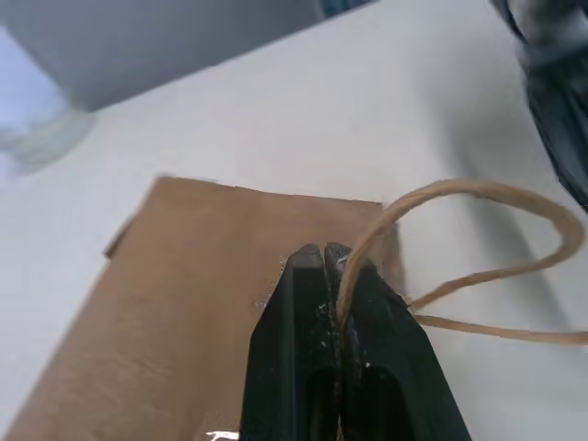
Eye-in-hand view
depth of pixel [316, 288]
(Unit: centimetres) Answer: 7.0 centimetres.
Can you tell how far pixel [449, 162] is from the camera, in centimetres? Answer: 26.7 centimetres.
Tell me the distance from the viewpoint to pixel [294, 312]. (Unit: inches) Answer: 2.6 inches.
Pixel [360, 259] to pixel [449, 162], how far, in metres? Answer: 0.226 metres.
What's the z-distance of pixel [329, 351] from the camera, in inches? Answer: 2.3 inches.
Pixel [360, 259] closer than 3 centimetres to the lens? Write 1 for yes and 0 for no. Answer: 0
